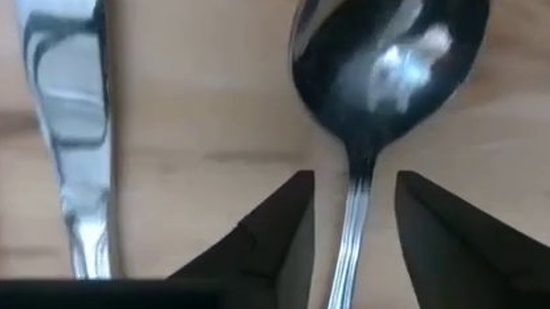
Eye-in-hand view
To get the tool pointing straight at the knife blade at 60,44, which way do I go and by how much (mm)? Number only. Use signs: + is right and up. -70, 36
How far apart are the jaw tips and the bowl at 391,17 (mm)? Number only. 44
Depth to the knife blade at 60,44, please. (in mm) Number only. 99
